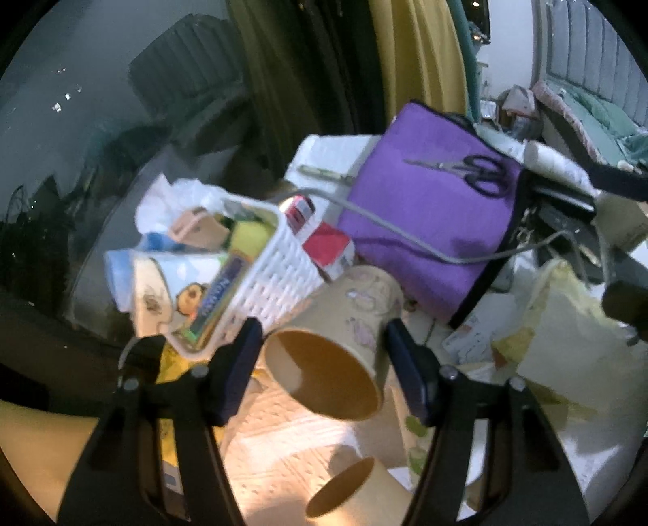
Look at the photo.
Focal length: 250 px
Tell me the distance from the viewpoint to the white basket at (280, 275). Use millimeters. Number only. 149
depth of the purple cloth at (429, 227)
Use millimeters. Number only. 200
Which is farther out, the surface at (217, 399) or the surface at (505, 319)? surface at (505, 319)
